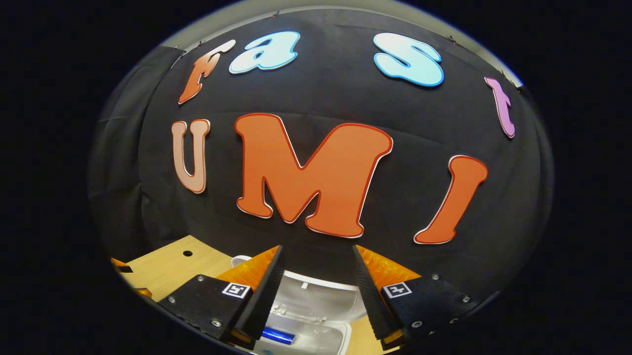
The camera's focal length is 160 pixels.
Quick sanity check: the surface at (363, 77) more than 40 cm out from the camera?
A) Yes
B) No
B
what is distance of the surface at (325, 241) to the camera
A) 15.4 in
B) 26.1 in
A
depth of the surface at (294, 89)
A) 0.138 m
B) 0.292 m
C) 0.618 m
B
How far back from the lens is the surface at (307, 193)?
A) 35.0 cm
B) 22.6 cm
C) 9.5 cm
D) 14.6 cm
A
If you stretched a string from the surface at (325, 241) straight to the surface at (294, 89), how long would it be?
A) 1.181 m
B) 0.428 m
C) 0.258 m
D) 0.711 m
B
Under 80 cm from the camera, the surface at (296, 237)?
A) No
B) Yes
B
